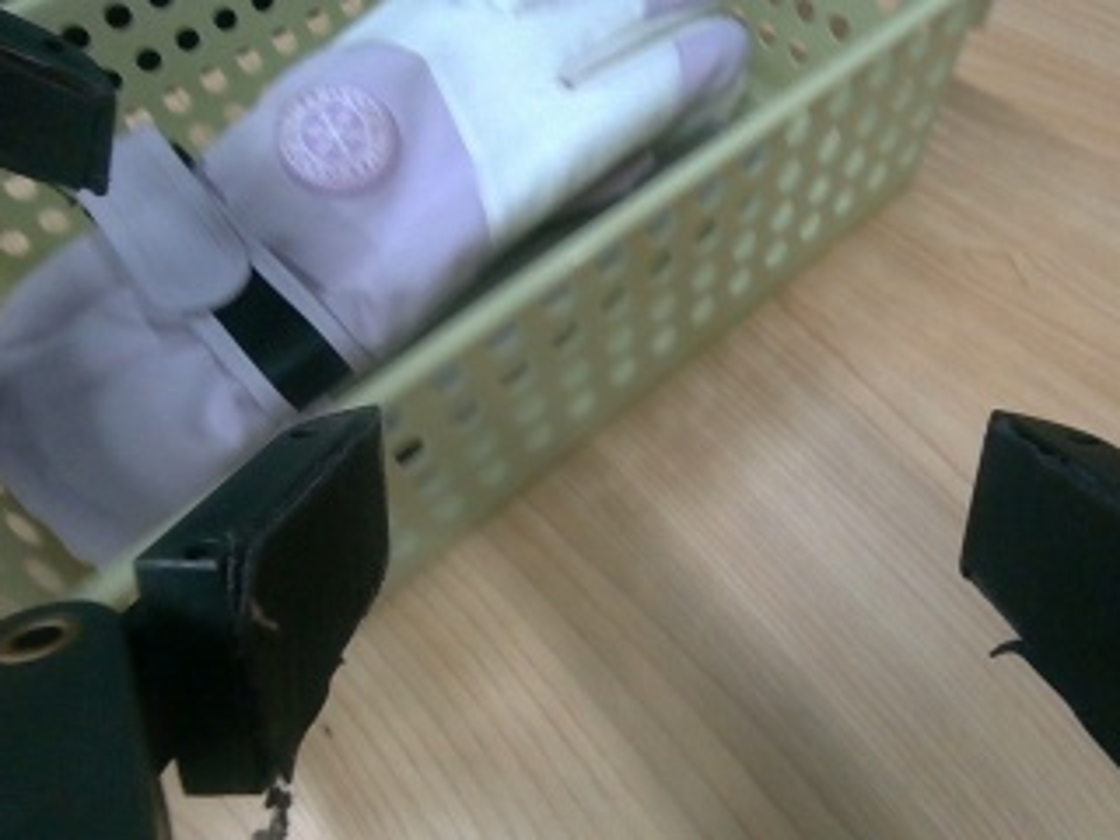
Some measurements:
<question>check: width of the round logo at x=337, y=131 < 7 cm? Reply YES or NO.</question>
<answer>YES</answer>
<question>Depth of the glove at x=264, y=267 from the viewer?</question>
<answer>18.4 cm</answer>
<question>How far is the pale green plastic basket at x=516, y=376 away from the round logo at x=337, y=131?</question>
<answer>8.6 cm</answer>
